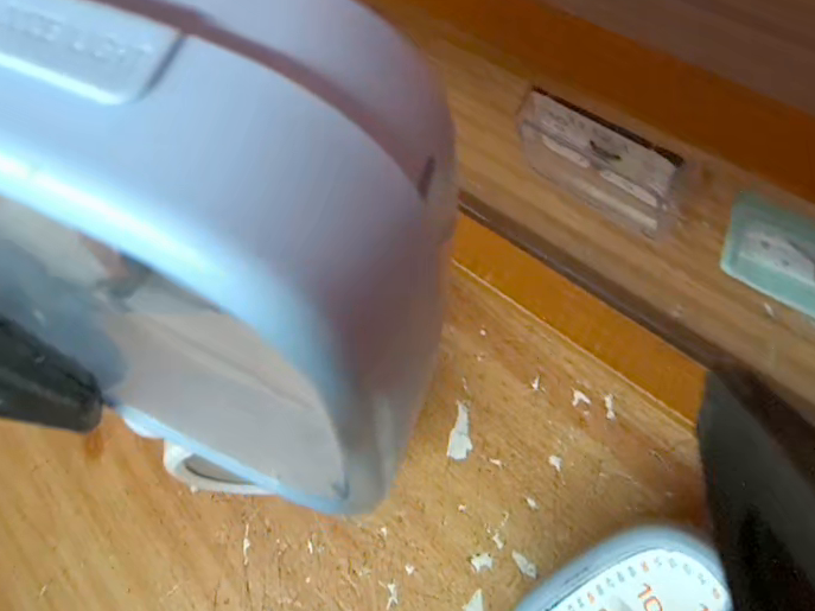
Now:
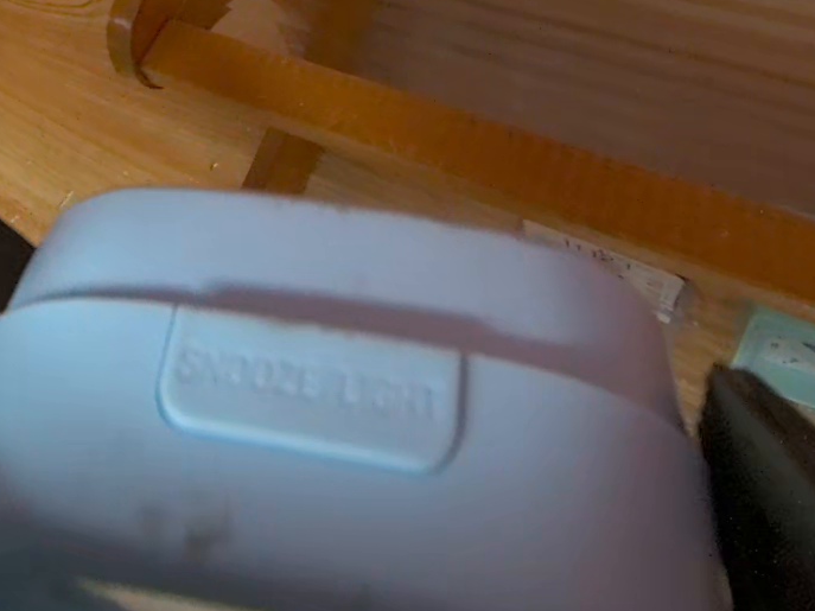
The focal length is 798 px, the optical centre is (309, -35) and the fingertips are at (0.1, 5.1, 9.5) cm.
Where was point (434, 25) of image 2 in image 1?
out of view
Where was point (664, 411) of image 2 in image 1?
[379, 132]
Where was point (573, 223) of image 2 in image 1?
[581, 95]
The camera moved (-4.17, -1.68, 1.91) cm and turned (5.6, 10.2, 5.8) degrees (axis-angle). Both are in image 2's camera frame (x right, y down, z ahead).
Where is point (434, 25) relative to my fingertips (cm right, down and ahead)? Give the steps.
In image 1: out of view, so can't triangulate
Depth ≈ 24.6 cm
Right of the camera ≈ 3.9 cm
Down from the camera ≈ 1.7 cm
From the fingertips = (right, down, depth) - fingertips = (3.9, 1.7, 24.6) - (0.1, 5.1, 9.5) = (3.8, -3.4, 15.1) cm
Between the fingers? no
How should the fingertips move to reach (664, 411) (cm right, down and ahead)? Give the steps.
In image 1: (379, 132)
Lens distortion: small
With the camera's turn undone = (379, 132) rotated by (-5.6, -10.2, -5.8) degrees = (258, 214)
Disparity in x = 258 - 664 = -406 px
Pixels from centre = 258 - 309 = -51 px
Depth = (focal length · move right - pixels from centre · move ahead) / disparity = (798 · (-4.17) - (-51) · 1.91) / (-406) = (-3327.66 - (-97.41)) / (-406) = -3230.25 / (-406) = 8.0 cm
Right of the camera ≈ 3.6 cm
Down from the camera ≈ 4.2 cm
From the fingertips = (right, down, depth) - fingertips = (3.6, 4.2, 8.0) - (0.1, 5.1, 9.5) = (3.5, -0.9, -1.5) cm
Between the fingers? maybe
